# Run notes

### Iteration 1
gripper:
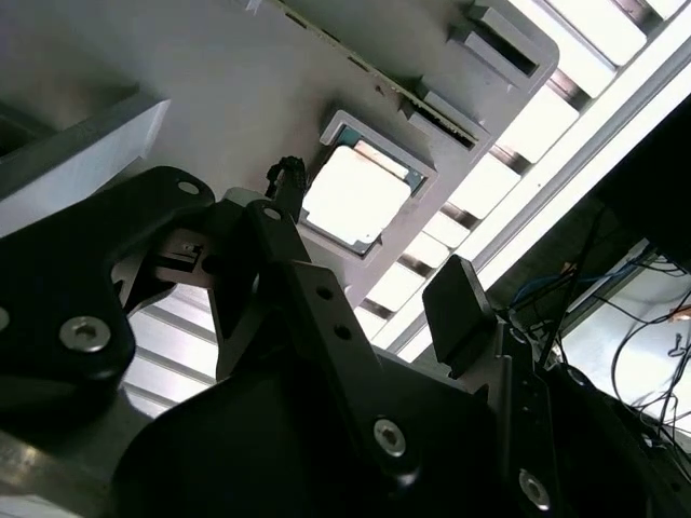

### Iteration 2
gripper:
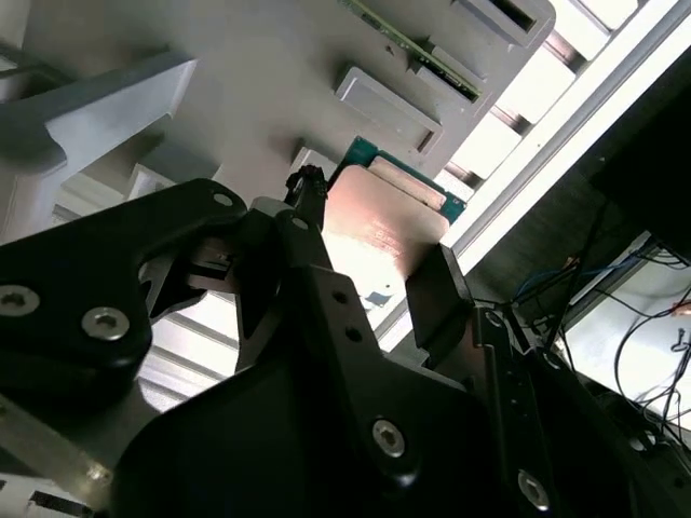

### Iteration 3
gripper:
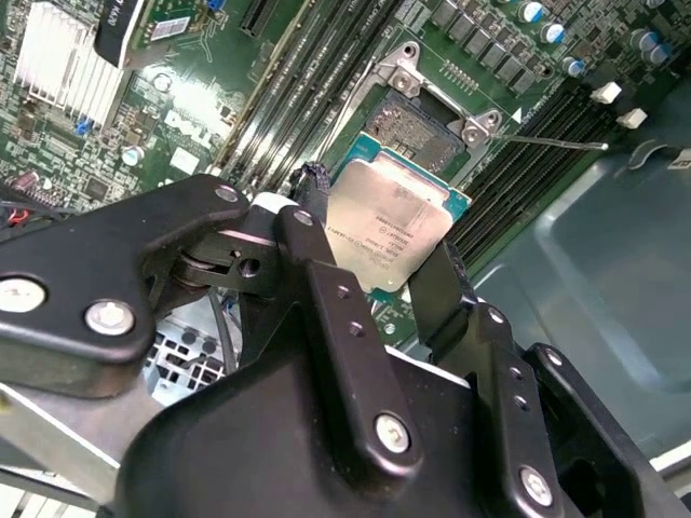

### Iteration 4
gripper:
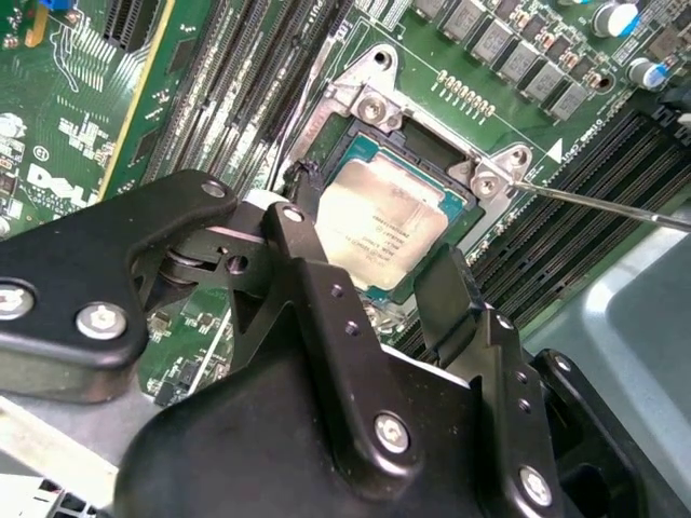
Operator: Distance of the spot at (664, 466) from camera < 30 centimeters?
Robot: Yes.
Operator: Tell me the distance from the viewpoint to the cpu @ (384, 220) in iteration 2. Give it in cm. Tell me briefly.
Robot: Its depth is about 14.7 centimeters.
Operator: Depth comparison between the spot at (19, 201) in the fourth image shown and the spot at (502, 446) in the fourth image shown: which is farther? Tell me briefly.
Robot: The farther one is the spot at (19, 201) in the fourth image shown.
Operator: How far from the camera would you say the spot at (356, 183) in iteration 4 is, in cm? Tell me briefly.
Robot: Depth: 14.2 centimeters.
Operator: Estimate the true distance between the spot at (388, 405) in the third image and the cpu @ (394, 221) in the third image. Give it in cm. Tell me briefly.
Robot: About 8.9 centimeters, straight-line.
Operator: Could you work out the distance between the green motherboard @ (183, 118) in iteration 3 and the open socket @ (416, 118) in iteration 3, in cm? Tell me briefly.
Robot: Best guess: 12.3 centimeters.
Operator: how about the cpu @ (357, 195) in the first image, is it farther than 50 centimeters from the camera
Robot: No.
